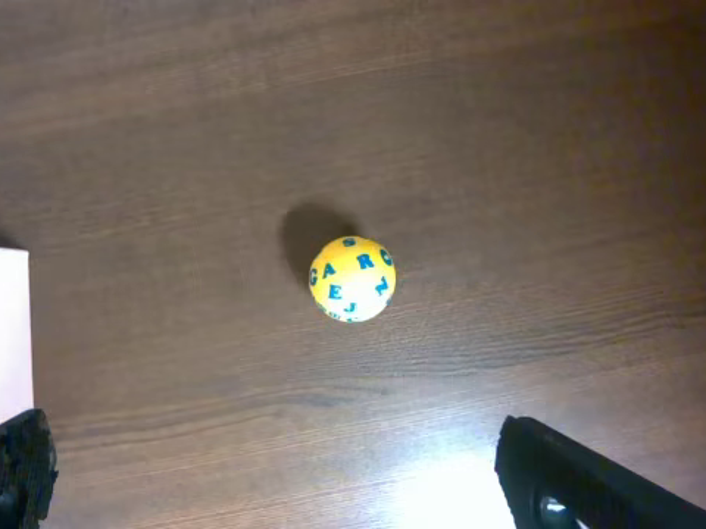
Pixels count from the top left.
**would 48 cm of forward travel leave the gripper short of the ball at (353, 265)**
no

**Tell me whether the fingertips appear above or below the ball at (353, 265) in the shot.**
The fingertips appear below the ball at (353, 265) in the shot.

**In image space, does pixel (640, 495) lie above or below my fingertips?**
In the camera image, pixel (640, 495) is below the fingertips.

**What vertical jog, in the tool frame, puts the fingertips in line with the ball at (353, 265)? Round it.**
It's 0.07 m down in the gripper's frame.

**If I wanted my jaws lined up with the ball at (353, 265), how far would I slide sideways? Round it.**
Estimate: 0.05 m right.

